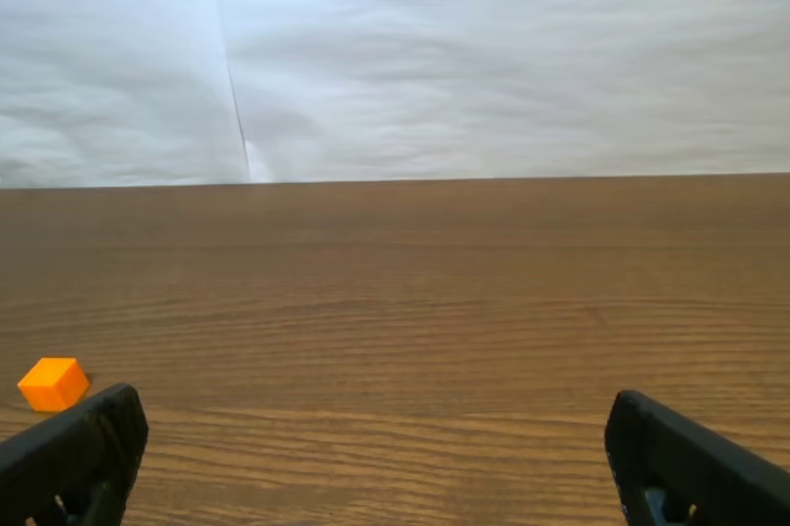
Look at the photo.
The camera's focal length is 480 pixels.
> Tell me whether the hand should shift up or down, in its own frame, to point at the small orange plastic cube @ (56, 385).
Down
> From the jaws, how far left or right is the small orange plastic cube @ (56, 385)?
21.6 centimeters to the left
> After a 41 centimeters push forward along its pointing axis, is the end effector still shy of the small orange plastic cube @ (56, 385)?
No
